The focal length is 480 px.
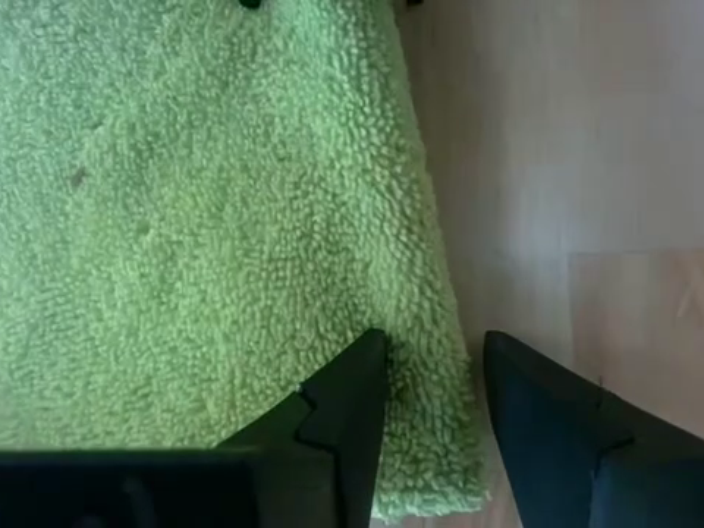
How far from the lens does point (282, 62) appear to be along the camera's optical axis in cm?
10.8

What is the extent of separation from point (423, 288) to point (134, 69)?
8.7 centimetres

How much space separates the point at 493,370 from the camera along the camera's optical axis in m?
0.09

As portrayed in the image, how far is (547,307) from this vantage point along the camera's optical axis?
0.331ft

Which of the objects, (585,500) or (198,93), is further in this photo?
(198,93)

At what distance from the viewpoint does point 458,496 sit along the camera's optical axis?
9.5cm

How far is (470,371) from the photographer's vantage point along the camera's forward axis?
101mm

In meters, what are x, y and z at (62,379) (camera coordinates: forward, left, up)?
(0.118, 0.068, -0.027)

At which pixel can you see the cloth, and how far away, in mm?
[184,220], 112 mm

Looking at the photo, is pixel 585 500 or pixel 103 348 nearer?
pixel 585 500

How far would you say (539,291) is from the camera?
0.333ft

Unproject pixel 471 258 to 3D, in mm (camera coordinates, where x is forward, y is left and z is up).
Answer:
(105, -27, 1)

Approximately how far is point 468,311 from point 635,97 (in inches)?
2.36

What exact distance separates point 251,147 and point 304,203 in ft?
0.06

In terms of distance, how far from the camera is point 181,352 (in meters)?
0.11

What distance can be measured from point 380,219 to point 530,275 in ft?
0.12

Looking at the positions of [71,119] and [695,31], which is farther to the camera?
[71,119]

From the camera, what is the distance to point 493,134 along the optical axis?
0.11 meters
